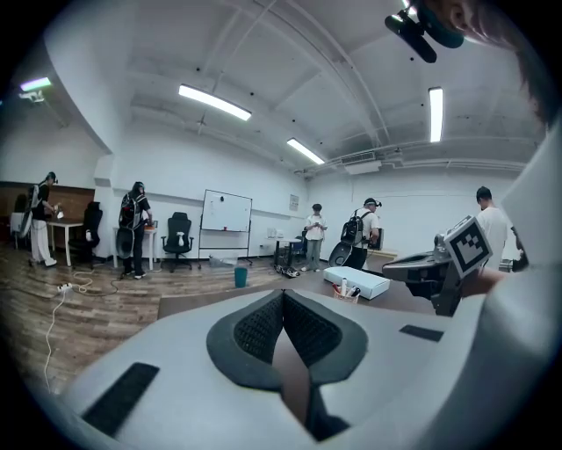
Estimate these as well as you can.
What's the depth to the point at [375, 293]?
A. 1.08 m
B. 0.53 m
B.
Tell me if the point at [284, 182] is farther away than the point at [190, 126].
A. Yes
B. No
A.
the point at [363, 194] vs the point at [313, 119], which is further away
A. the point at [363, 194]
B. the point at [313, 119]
A.
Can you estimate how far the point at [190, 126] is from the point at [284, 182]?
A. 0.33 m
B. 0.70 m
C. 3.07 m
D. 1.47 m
C.
